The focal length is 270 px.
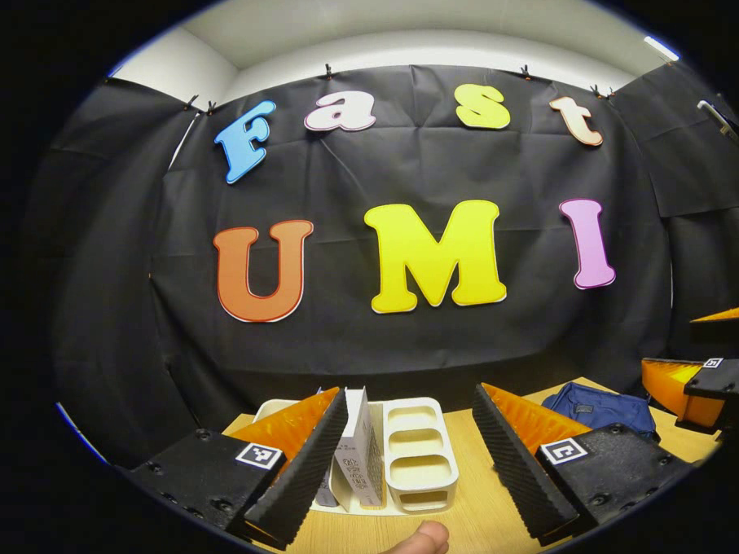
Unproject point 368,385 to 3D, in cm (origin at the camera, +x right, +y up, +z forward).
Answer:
(-1.1, -30.2, 58.5)

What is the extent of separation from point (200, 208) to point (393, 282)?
64.5 cm

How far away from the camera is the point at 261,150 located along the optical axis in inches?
24.70

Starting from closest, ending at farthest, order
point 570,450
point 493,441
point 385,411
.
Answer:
point 570,450 < point 493,441 < point 385,411

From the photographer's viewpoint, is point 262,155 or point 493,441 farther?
point 262,155

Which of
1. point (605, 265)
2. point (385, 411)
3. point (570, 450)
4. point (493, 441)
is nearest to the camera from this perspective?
point (570, 450)

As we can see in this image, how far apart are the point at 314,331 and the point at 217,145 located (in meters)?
0.768

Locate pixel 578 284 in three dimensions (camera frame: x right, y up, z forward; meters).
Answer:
(0.548, -0.021, 0.518)

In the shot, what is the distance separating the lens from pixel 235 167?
25.13 inches

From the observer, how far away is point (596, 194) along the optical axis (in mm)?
498

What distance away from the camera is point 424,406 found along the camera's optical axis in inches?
14.76

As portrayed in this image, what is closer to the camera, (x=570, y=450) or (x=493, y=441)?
(x=570, y=450)

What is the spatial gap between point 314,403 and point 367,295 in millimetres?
475

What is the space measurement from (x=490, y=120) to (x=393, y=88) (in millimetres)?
306

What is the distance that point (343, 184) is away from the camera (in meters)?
0.601

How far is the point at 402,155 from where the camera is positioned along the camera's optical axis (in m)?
0.581

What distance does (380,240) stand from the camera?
0.591m

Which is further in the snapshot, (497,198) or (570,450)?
(497,198)

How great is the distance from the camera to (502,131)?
0.538m

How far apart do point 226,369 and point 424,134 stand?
909 millimetres

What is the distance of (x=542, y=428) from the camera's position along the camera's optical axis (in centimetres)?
7.0

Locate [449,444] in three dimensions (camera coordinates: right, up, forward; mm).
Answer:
(106, -286, 297)

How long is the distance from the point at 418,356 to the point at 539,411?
514 millimetres
